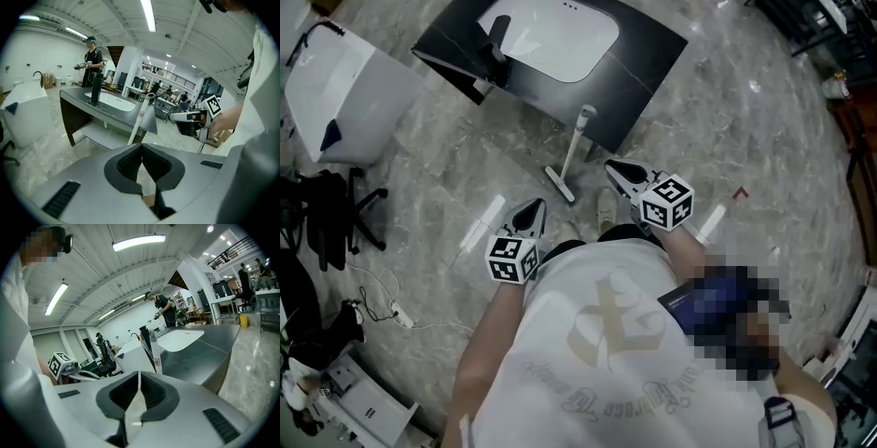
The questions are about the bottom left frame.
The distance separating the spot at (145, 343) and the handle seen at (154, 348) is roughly 0.52 metres.
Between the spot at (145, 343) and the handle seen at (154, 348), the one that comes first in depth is the handle seen at (154, 348).
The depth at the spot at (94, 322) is 3.78 metres.
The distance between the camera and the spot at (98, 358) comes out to 3.64 metres.
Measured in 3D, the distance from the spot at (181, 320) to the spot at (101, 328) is 5.01 metres.
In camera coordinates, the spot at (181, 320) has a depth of 3.03 metres.
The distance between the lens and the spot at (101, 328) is 4.26 metres.
